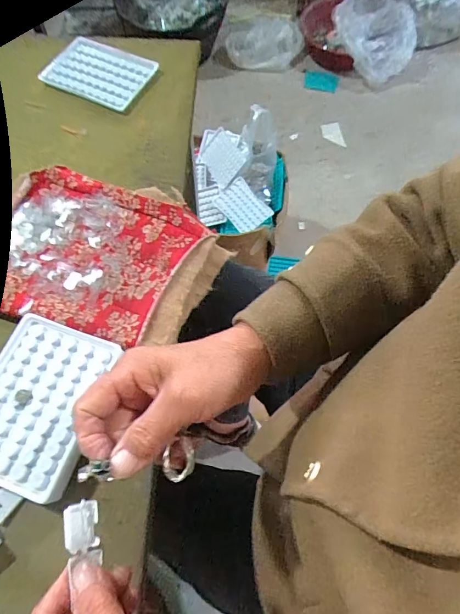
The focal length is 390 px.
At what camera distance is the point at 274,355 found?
26.0cm

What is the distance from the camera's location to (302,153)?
1383 mm

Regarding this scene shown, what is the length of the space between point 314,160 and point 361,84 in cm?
47.7

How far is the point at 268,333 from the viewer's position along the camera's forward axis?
25.8 centimetres

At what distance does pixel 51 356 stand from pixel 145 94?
36.1 centimetres

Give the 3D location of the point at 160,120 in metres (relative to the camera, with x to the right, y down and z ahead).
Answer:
(-0.088, -0.235, 0.489)

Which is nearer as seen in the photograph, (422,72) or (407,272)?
(407,272)

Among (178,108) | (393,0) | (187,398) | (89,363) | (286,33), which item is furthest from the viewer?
(286,33)

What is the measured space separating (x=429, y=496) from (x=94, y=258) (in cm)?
33.3

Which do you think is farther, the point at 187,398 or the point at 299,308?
the point at 299,308

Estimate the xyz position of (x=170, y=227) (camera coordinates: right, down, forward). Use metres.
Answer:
(-0.061, -0.081, 0.395)

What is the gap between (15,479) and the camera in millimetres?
291

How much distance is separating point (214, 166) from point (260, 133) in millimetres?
139

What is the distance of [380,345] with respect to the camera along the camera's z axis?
271 mm

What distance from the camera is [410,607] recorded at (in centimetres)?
17.1

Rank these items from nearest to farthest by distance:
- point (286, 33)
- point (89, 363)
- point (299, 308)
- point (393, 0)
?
point (299, 308), point (89, 363), point (393, 0), point (286, 33)

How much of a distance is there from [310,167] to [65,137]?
1069mm

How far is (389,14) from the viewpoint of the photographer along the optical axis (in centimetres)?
145.6

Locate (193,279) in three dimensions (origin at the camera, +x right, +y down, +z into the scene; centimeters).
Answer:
(-3.6, -2.7, 38.0)

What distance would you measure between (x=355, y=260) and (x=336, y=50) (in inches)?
64.50

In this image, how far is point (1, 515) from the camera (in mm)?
299

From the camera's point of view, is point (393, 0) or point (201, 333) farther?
point (393, 0)

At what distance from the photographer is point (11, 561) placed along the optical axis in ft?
0.957
